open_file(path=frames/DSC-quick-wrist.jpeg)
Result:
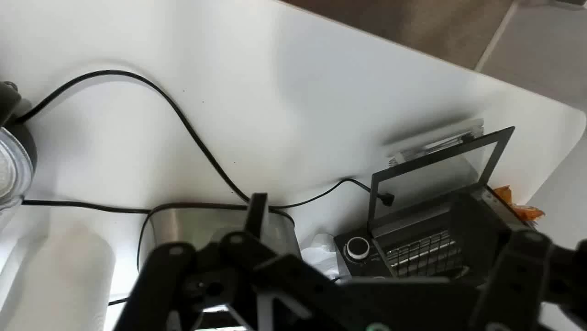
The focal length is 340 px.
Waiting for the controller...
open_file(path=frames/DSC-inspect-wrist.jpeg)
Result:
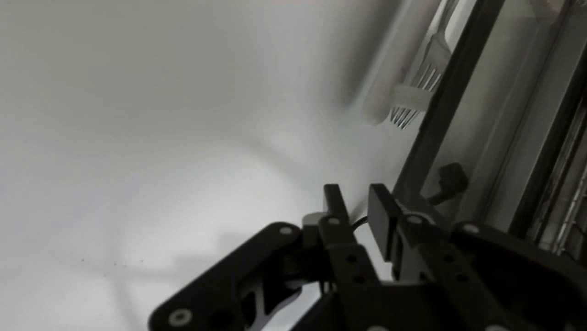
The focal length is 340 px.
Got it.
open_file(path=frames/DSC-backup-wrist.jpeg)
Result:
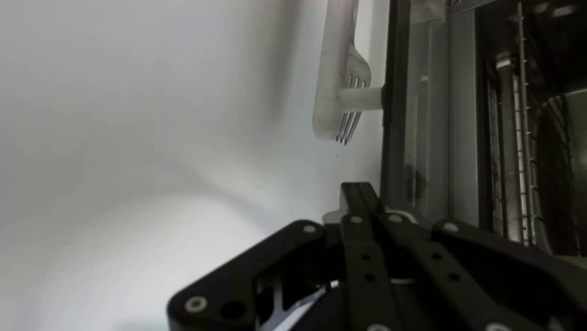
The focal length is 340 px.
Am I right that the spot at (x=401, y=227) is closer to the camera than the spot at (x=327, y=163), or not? Yes.
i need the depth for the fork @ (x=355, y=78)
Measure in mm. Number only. 246
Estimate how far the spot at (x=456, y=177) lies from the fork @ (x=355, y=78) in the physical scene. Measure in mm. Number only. 136
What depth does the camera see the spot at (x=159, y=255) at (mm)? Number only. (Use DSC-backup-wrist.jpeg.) 145
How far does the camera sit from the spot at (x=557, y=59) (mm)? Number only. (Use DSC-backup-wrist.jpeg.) 396
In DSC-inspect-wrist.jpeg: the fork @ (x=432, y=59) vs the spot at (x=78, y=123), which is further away fork @ (x=432, y=59)
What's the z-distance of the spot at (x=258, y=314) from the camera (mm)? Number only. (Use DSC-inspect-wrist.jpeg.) 102
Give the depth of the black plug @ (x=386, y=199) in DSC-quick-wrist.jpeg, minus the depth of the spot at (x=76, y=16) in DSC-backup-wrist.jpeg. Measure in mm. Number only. 507
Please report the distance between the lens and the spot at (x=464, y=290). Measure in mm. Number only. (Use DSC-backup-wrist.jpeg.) 82
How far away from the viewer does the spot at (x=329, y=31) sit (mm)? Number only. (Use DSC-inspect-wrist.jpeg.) 201
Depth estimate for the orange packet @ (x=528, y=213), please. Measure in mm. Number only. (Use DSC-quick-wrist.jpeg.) 707
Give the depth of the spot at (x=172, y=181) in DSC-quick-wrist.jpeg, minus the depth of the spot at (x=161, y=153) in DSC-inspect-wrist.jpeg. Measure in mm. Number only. 360
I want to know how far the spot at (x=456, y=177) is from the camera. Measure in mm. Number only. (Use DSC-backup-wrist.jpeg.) 300
